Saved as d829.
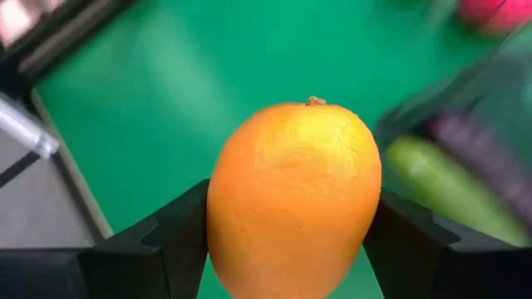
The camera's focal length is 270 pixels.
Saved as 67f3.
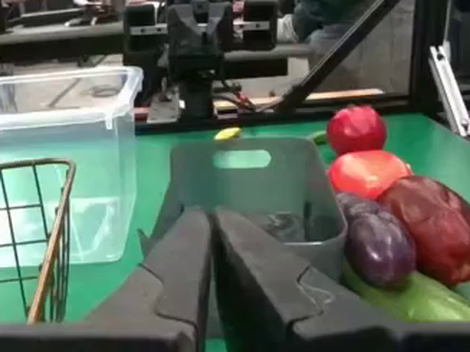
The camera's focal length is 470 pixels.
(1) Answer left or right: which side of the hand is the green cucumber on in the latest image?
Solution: Right
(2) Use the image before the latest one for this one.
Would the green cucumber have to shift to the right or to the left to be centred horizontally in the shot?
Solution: Left
